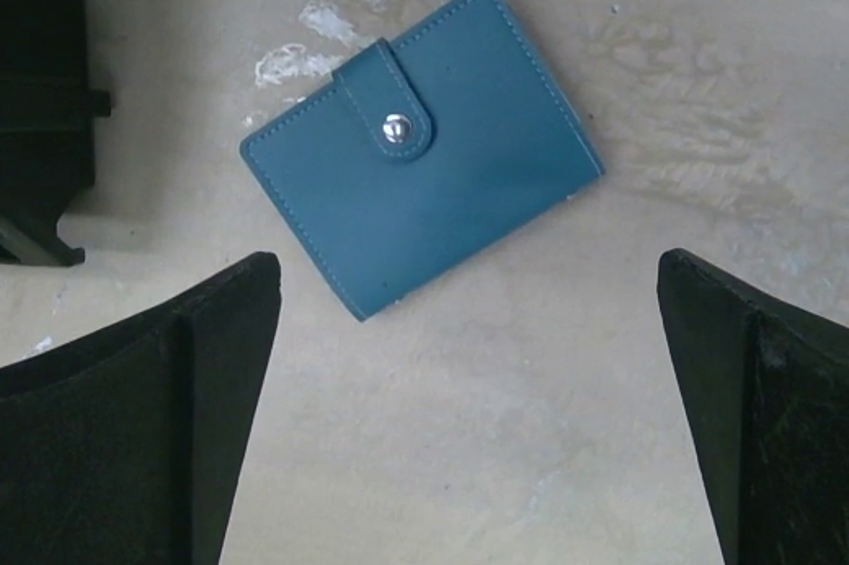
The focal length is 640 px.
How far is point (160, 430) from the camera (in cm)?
9.3
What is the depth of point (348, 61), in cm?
21.7
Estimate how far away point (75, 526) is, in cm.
7.4
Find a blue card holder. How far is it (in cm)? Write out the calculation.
Location: (444, 137)
Endpoints: (292, 229), (547, 73)
Span in the image = sqrt((547 - 292)^2 + (229 - 73)^2) = 299 px
True span: about 10.2 cm
Distance = focal length * true span / span in the image = 640 * 10.2 / 299 = 21.8 cm
